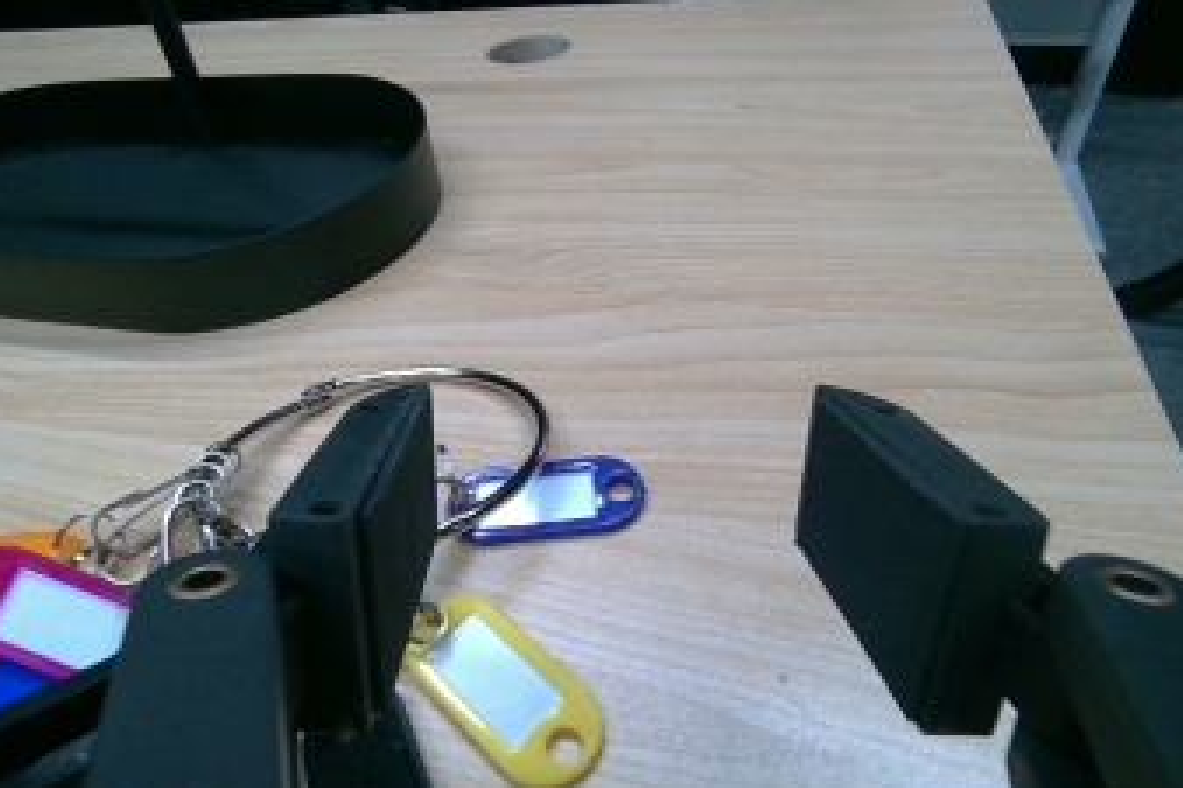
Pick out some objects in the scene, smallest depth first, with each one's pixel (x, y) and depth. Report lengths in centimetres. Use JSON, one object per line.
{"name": "blue key tag", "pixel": [586, 495], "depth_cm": 18.1}
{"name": "metal key ring", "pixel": [316, 397], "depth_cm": 21.9}

